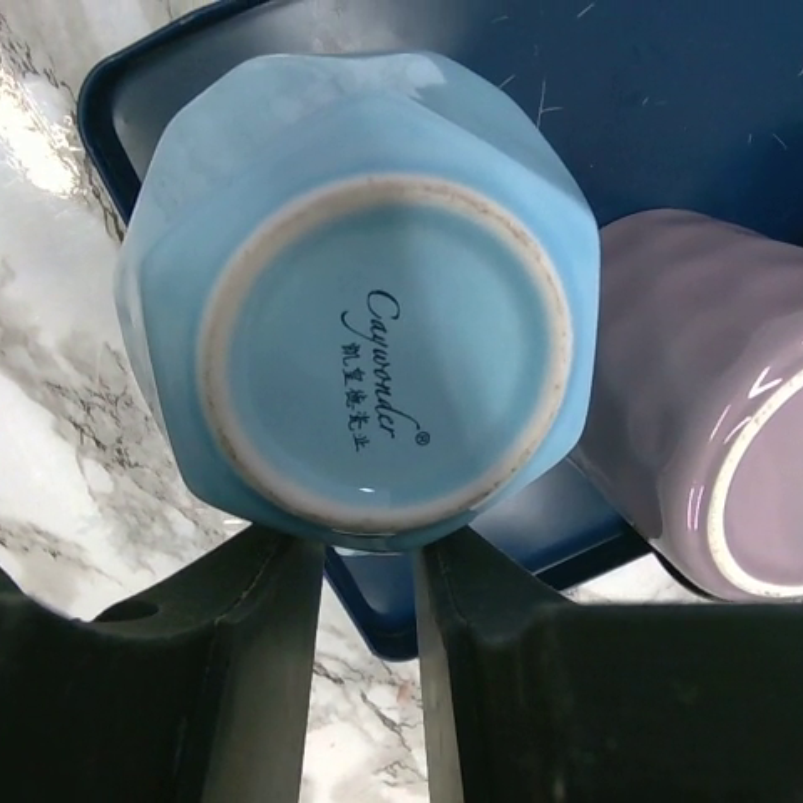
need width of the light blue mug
around 5.9 centimeters
